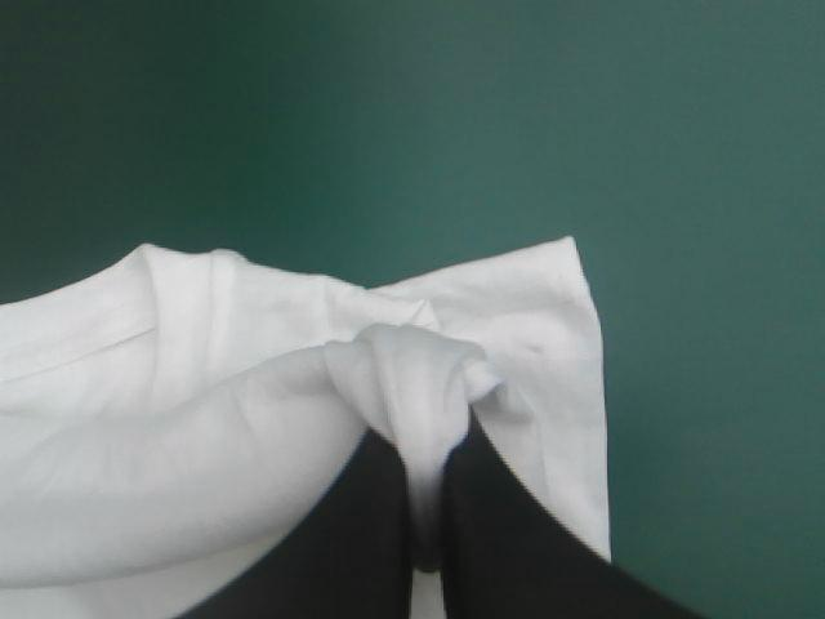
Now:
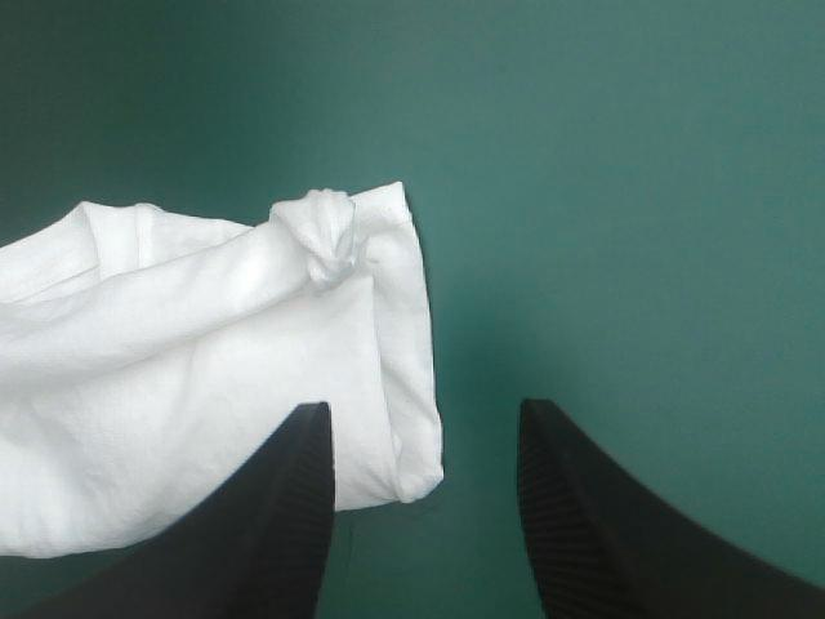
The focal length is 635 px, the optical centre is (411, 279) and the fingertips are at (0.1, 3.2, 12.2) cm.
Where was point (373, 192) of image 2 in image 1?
[534, 252]
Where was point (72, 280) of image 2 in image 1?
[120, 346]
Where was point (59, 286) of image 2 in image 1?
[103, 353]
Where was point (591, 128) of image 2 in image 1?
out of view
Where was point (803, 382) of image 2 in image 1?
out of view
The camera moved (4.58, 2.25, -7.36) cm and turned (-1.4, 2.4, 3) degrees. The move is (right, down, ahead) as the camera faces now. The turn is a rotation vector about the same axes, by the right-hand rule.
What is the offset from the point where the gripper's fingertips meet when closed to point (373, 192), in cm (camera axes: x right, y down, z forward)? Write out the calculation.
Match in image 1: (534, 252)
Lens distortion: small
Corrected for the turn = (534, 252) rotated by (1.4, -2.4, -3) degrees = (505, 231)
Parallax in x = 505 − 373 = 132 px
Pixels from centre = 505 − 411 = 94 px
Depth = (focal length × move right − pixels from centre × move ahead) ÷ parallax = (635 × 4.58 − 94 × (-7.36)) ÷ 132 = (2908.3 − (-691.84)) ÷ 132 = 3600.14 ÷ 132 = 27.3 cm
Right of the camera = (x − centre x) × depth ÷ focal length = (373 − 411) × 27.3 ÷ 635 = -1.6 cm
Down from the camera = (y − centre y) × depth ÷ focal length = (192 − 279) × 27.3 ÷ 635 = -3.7 cm
From the fingertips = (right, down, depth) − fingertips = (-1.6, -3.7, 27.3) − (0.1, 3.2, 12.2) = (-1.7, -6.9, 15.1) cm
Is that point where the fingertips would close? no
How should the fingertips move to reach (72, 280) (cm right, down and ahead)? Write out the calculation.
Match in image 1: (120, 346)
Lens distortion: small
Corrected for the turn = (120, 346) rotated by (1.4, -2.4, -3) degrees = (92, 348)
Parallax in y = 348 − 280 = 68 px
Pixels from centre = 348 − 279 = 69 px
Depth = (focal length × move down − pixels from centre × move ahead) ÷ parallax = (635 × 2.25 − 69 × (-7.36)) ÷ 68 = (1428.75 − (-507.84)) ÷ 68 = 1936.59 ÷ 68 = 28.5 cm
Right of the camera ≈ -15.0 cm
Down from the camera ≈ 0.0 cm
From the fingertips = (right, down, depth) − fingertips = (-15.0, 0.0, 28.5) − (0.1, 3.2, 12.2) = (-15.1, -3.2, 16.3) cm
Is that point where the fingertips would close? no
